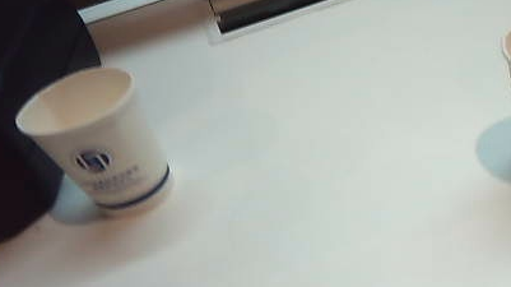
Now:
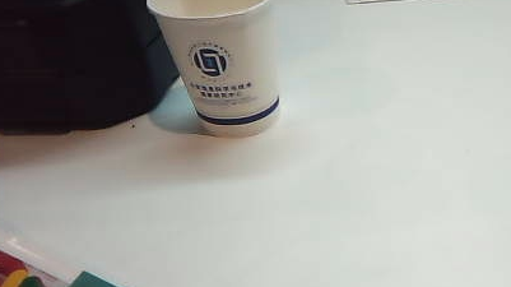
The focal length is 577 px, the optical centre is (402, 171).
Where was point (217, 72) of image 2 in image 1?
[102, 168]
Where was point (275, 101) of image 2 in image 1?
[166, 171]
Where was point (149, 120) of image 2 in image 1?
[52, 219]
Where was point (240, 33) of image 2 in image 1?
[113, 130]
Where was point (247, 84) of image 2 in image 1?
[134, 168]
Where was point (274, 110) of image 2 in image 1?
[167, 179]
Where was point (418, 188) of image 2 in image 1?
[314, 220]
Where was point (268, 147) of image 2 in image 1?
[171, 216]
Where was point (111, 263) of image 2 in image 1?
out of view
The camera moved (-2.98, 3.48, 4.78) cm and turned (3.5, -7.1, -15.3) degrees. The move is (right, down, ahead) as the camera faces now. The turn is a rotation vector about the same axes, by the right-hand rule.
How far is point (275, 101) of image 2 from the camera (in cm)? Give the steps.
In image 1: (166, 171)
Lens distortion: small
Without the rotation = (166, 171) rotated by (-3.5, 7.1, 15.3) degrees = (249, 155)
Shift in y = 155 - 101 = 54 px
Pixels from centre = 155 - 171 = -16 px
Depth = (focal length * move down - pixels from centre * move ahead) / shift = (577 * 3.48 - (-16) * 4.78) / 54 = (2007.96 - (-76.48)) / 54 = 2084.44 / 54 = 38.6 cm
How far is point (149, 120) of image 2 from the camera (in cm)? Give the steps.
In image 1: (52, 219)
Lens distortion: small
Without the rotation = (52, 219) rotated by (-3.5, 7.1, 15.3) degrees = (137, 171)
Shift in y = 171 - 120 = 51 px
Pixels from centre = 171 - 171 = 0 px
Depth = (focal length * move down - pixels from centre * move ahead) / shift = (577 * 3.48 - 0 * 4.78) / 51 = (2007.96 - 0) / 51 = 2007.96 / 51 = 39.4 cm
